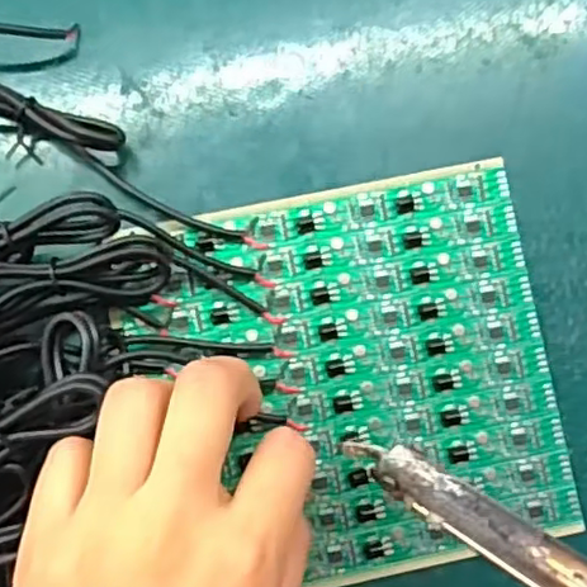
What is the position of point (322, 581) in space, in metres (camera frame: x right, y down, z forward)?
(0.011, 0.105, 0.270)

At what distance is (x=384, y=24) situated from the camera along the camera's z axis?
29.6cm

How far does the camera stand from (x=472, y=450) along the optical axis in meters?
0.276

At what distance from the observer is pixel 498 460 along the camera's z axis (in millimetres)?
277

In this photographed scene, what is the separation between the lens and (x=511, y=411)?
11.02 inches

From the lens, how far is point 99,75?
0.289 metres

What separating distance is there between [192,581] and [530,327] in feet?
0.524

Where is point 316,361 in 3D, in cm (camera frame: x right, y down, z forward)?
(0.9, 2.6, 27.9)

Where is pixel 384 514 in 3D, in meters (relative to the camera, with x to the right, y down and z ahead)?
(0.034, 0.081, 0.273)

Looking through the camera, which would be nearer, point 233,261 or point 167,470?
point 167,470

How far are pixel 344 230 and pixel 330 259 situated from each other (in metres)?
0.012

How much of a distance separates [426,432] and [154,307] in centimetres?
11.0

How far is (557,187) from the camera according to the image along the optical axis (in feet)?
0.966

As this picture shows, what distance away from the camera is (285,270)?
283 mm

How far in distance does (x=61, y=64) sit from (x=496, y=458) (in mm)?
217

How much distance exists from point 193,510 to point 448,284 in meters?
0.134

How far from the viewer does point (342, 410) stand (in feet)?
0.910

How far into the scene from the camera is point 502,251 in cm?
28.7

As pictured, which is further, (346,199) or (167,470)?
(346,199)

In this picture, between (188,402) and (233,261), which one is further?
(233,261)

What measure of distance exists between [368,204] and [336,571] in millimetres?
135
